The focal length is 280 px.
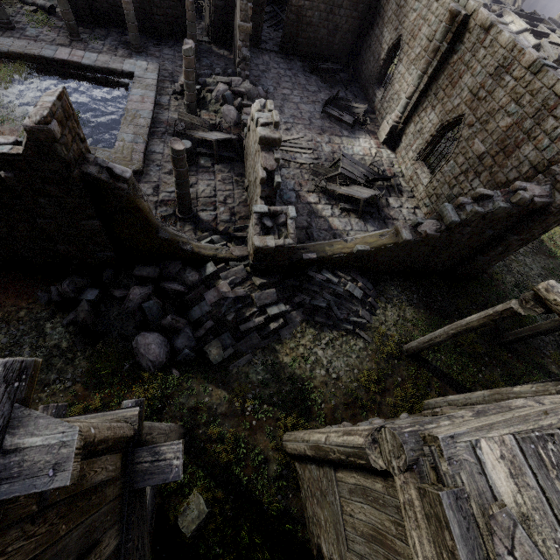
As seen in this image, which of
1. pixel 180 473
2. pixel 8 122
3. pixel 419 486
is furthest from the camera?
pixel 8 122

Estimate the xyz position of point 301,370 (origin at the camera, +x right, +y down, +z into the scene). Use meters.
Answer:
(0.72, 3.02, 9.35)

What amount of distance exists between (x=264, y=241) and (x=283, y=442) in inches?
233

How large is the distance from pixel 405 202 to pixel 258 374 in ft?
40.7

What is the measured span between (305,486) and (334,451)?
308 cm

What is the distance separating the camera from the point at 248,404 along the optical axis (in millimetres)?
8234

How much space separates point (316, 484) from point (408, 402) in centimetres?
470

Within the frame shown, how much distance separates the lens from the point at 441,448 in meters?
3.35

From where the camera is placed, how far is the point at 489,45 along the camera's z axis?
11617 mm

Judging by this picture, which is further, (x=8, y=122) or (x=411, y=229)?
(x=8, y=122)

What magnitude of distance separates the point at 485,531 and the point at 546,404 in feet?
8.15

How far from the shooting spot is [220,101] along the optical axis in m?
16.1

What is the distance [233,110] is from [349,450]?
17.0 metres

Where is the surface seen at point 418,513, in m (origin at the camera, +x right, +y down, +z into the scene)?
(1.67, 2.81, 3.37)

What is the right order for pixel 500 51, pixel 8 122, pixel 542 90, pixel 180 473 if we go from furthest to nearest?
pixel 8 122
pixel 500 51
pixel 542 90
pixel 180 473

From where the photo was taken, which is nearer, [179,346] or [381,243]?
[179,346]

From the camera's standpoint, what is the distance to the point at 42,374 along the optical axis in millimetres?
7691

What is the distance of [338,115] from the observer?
18.1 m

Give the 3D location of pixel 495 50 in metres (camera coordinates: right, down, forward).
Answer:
(8.76, -9.32, 11.37)

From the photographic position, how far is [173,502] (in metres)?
6.75

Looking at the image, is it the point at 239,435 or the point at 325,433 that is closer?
the point at 325,433

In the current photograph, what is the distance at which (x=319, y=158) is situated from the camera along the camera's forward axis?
15.9 meters

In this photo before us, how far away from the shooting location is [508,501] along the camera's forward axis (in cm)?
301
